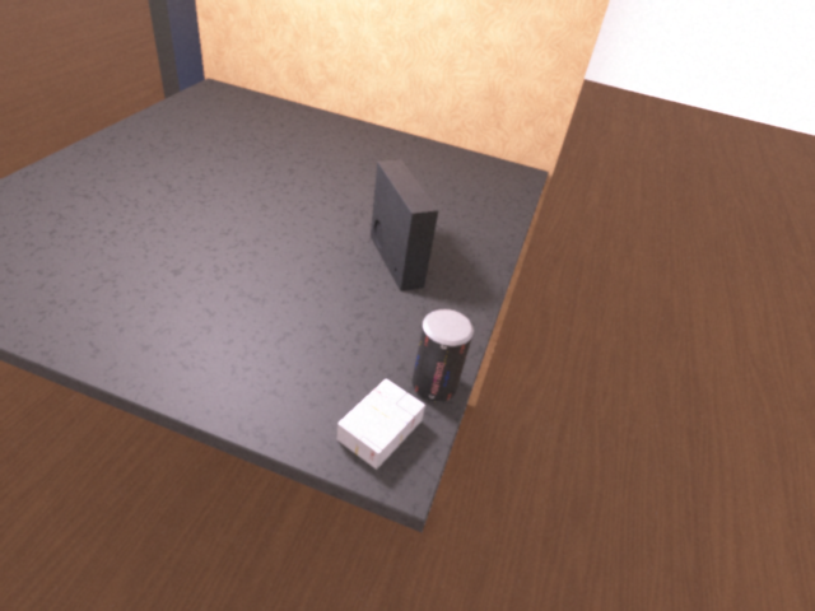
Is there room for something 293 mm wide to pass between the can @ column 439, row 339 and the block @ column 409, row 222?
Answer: No.
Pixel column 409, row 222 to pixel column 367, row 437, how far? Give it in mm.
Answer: 344 mm.
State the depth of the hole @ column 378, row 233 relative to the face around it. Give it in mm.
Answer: 5 mm.
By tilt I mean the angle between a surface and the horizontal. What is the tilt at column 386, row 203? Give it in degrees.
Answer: 90°.
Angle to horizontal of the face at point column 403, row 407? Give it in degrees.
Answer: 0°.
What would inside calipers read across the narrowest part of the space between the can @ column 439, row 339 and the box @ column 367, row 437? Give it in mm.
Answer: 30 mm.
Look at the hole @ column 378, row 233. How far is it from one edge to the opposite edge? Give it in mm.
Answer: 52 mm.
